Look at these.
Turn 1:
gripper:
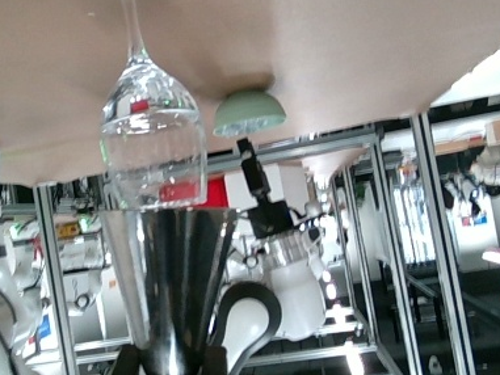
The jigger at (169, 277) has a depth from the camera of 13 centimeters.
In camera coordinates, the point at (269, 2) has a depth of 53 centimeters.
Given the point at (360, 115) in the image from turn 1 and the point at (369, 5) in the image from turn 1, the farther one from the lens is the point at (360, 115) in the image from turn 1.
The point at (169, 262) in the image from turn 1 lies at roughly 13 centimeters from the camera.
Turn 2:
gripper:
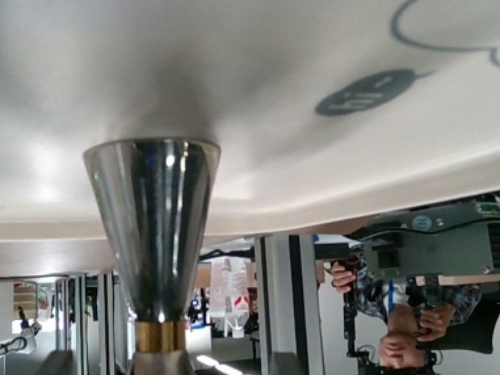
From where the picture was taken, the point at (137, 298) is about 13 centimeters away.
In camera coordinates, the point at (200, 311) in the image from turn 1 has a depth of 13 centimeters.
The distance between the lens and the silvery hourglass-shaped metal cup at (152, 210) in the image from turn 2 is 13 centimeters.
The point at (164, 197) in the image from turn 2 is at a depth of 13 centimeters.
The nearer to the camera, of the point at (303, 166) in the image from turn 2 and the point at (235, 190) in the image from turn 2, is the point at (303, 166) in the image from turn 2.
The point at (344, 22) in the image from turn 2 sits 8 centimeters from the camera.
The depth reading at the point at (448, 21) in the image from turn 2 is 8 centimeters.
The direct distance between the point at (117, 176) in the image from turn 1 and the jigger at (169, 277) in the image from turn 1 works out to 25 centimeters.
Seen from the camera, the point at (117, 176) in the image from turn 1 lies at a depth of 37 centimeters.
